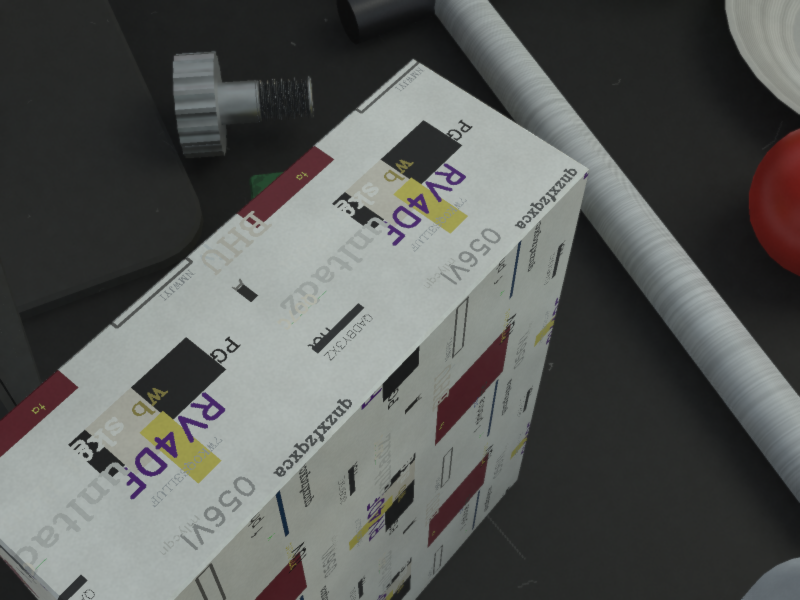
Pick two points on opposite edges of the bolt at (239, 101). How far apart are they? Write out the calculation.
Real size ≈ 6.2 cm
Edges: (175, 106), (311, 96)
Size in pixels = sqrt((311 - 175)^2 + (106 - 96)^2) = 136 px
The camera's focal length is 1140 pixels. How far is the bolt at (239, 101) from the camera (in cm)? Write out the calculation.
Depth = focal length * real size / size in pixels = 1140 * 6.2 / 136 = 52.0 cm
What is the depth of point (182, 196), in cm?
52.2
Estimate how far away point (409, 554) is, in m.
0.38
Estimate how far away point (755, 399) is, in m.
0.45
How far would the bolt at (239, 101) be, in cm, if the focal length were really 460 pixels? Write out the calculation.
Depth = focal length * real size / size in pixels = 460 * 6.2 / 136 = 21.0 cm
